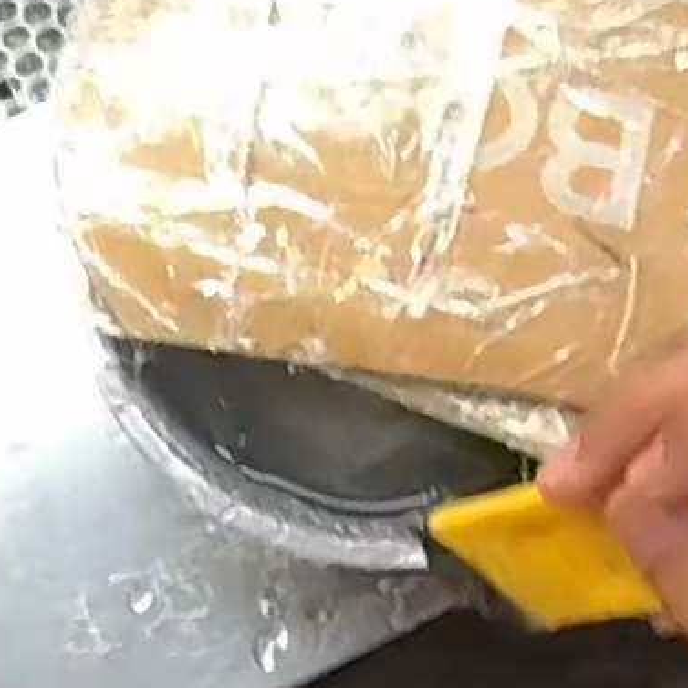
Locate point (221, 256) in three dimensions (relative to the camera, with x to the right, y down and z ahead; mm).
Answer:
(-39, -28, 343)

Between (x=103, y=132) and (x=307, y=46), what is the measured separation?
7.4 centimetres

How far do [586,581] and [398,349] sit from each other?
0.352ft

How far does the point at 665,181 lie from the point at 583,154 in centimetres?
2.7

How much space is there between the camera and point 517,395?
34.0 centimetres

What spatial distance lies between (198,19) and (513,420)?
16.9 cm

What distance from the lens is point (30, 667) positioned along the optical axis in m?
0.377

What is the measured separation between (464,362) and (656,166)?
0.295 ft

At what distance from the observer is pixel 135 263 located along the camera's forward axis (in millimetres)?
343

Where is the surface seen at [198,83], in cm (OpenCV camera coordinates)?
(-4.8, -8.7, 35.5)

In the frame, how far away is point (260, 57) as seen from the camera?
1.178 feet

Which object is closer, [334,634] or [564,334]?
[564,334]

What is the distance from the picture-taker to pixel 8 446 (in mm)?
395

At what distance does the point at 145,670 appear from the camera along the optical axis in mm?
379

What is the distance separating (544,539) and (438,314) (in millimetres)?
98

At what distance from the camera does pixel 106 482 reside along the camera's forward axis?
1.285 feet

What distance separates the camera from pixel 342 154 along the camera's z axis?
0.355 meters

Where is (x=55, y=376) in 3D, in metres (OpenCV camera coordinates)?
(-0.108, 0.012, 0.403)

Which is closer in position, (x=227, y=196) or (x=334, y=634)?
(x=227, y=196)

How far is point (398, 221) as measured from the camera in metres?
0.348
